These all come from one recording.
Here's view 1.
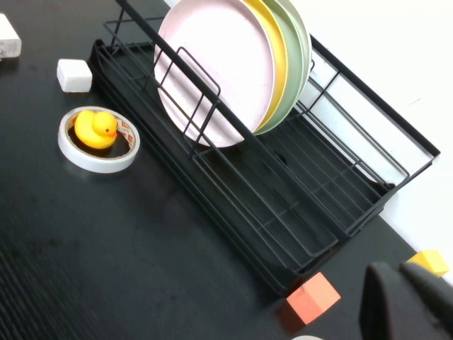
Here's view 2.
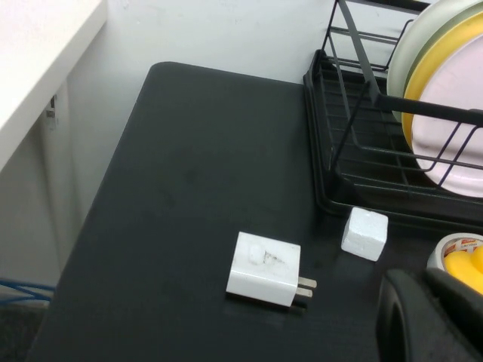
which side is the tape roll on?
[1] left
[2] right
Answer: 2
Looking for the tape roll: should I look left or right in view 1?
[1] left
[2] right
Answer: 1
